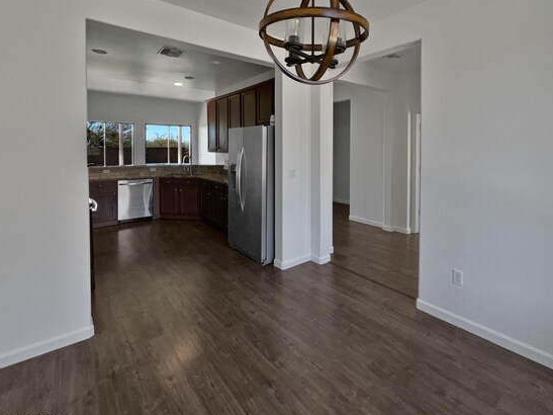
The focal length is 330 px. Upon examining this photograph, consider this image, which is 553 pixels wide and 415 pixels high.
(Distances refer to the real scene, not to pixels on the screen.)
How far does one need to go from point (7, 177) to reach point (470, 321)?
3550 mm

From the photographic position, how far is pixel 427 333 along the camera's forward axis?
258cm

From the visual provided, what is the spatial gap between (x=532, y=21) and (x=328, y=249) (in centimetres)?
302

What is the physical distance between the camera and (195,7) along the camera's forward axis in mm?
2881

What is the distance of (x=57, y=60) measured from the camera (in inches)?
92.6

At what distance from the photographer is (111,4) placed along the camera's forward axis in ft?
8.36

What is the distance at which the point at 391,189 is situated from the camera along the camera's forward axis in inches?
234

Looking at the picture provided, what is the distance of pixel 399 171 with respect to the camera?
228 inches

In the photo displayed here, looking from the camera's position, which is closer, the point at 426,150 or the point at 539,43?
the point at 539,43

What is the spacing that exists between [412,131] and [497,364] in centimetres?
430

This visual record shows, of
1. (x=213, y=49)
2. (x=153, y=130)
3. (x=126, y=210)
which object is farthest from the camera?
(x=153, y=130)

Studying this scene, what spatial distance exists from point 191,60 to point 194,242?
274 cm

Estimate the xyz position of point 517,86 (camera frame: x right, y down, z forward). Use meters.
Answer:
(1.68, -0.85, 2.19)

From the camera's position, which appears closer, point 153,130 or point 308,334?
point 308,334

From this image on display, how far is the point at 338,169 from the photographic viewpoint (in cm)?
919

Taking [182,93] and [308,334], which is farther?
[182,93]

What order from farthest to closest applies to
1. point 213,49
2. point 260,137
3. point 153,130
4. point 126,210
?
point 153,130 > point 126,210 > point 260,137 > point 213,49

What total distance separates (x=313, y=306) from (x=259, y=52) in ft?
8.66

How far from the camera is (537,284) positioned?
2.18m

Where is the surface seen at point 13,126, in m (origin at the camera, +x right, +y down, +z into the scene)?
(-1.74, -0.54, 2.26)

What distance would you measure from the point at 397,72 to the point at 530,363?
15.5 feet

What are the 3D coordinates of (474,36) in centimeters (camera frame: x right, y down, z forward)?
(151, -130, 239)

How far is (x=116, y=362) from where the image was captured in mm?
2317
